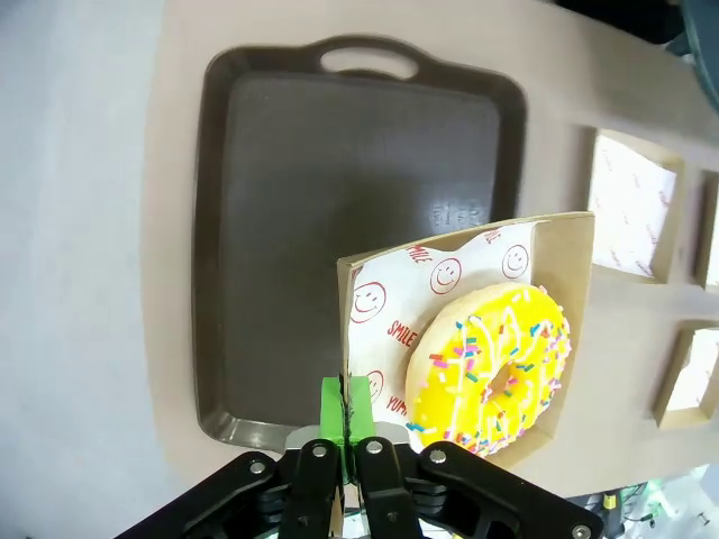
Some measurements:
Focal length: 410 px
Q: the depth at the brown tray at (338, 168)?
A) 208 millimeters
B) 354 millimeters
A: B) 354 millimeters
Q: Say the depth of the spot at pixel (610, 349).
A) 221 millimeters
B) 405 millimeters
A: B) 405 millimeters
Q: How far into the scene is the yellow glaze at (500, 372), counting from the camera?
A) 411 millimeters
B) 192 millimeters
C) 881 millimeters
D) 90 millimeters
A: B) 192 millimeters
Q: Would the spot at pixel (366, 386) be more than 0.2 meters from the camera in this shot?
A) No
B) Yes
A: A) No
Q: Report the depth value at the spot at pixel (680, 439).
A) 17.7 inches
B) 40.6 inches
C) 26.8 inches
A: A) 17.7 inches
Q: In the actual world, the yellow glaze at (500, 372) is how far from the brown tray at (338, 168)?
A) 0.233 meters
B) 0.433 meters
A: A) 0.233 meters
